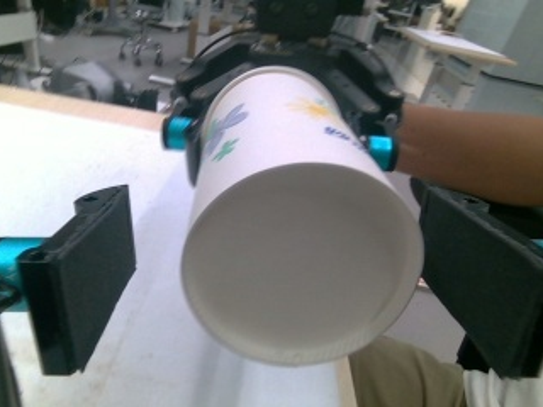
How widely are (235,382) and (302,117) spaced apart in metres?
0.183

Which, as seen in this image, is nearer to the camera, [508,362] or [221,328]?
[508,362]

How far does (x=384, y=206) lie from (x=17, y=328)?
242 mm

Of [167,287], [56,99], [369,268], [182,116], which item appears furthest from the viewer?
[56,99]

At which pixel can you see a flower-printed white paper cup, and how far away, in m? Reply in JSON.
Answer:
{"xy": [304, 214], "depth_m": 0.082}

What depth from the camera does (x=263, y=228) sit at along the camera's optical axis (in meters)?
0.083

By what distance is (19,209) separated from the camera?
31.0 centimetres

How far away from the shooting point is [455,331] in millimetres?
1077

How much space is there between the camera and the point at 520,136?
33.0cm

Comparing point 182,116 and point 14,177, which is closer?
point 182,116

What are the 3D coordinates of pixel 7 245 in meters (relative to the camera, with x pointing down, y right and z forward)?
(0.009, -0.057, 0.075)

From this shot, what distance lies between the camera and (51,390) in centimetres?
19.4

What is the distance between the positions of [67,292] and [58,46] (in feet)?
12.265

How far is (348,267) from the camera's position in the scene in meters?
0.090

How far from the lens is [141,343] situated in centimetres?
23.1

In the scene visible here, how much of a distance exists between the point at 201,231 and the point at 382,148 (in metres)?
0.106

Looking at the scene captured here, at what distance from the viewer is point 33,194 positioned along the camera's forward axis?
1.087ft

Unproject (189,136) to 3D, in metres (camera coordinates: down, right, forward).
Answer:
(-0.030, -0.037, 0.165)
